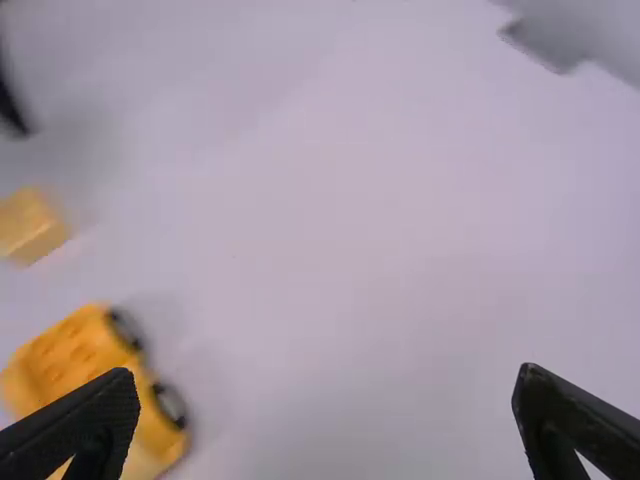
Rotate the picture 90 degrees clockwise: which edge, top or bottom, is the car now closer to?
Top.
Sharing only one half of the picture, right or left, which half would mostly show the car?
Left.
